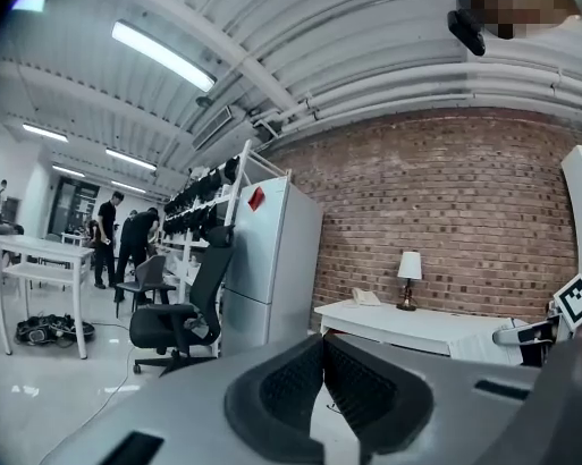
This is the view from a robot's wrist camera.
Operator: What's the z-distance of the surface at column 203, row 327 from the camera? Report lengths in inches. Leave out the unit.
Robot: 35.7
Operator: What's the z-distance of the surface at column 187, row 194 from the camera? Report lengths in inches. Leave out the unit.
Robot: 89.7
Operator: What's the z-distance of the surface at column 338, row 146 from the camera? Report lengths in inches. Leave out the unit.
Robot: 66.7
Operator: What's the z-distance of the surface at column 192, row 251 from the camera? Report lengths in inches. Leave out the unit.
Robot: 78.6
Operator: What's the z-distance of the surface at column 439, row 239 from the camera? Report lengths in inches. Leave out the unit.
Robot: 36.2
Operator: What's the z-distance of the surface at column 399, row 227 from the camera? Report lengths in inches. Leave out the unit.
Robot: 44.5
